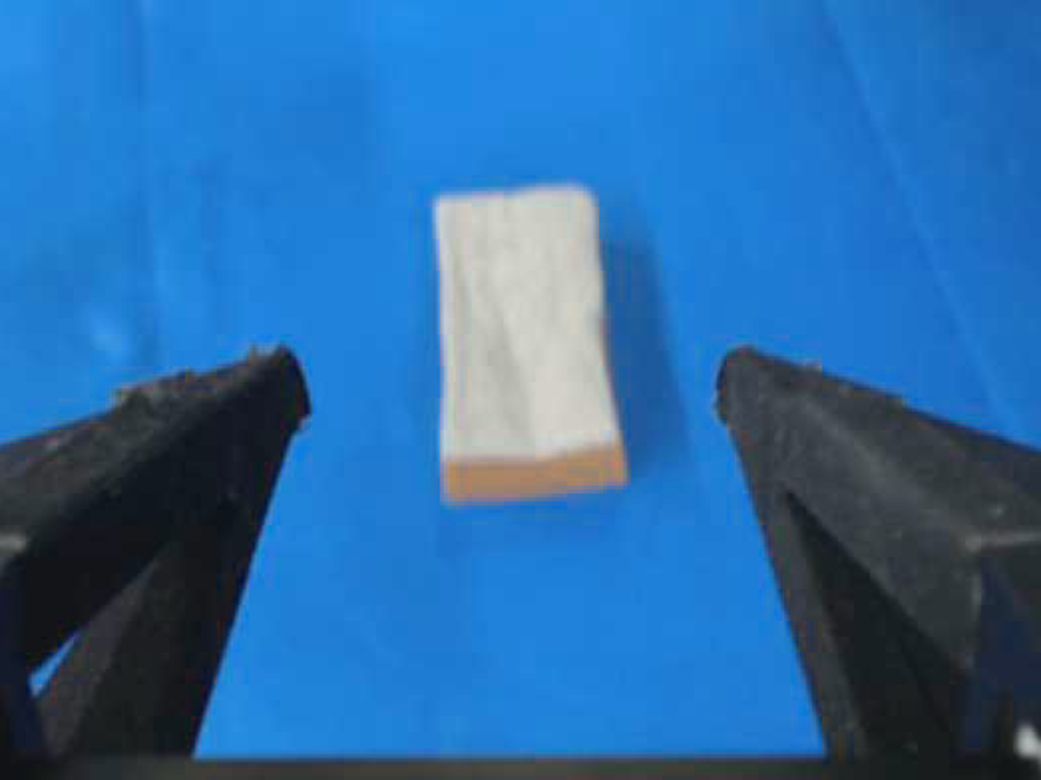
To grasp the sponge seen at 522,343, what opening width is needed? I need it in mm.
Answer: 54
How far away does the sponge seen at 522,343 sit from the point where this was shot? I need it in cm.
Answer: 42.8
